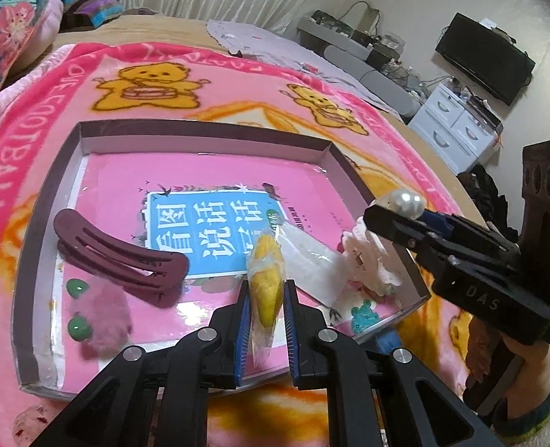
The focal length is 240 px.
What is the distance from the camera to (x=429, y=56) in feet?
4.601

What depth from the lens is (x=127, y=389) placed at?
0.046 metres

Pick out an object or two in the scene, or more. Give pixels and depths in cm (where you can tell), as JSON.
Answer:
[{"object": "pink beaded ball", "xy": [29, 425]}, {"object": "maroon hair clip", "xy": [122, 255], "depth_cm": 13.6}, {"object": "shallow grey tray", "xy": [205, 137], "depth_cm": 23.8}]

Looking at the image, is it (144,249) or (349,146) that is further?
(349,146)

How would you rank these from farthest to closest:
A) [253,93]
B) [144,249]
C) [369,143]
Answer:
[369,143], [253,93], [144,249]

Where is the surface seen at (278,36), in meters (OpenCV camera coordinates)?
(0.032, -1.242, 1.270)

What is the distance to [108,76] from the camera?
29.1 cm

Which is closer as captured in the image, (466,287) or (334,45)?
(466,287)

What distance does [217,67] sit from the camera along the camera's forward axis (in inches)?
17.52

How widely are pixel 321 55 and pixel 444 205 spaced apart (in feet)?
7.847

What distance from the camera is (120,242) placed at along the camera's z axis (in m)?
0.143

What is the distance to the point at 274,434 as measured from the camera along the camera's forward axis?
10.8 centimetres

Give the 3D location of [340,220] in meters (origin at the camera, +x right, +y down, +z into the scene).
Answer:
(0.072, -0.004, 0.261)

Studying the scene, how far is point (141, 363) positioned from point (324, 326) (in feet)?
0.219

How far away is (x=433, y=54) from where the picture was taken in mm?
1364

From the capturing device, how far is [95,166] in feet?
0.600

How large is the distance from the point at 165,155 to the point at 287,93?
1.182 feet

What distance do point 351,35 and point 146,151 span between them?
2760 mm
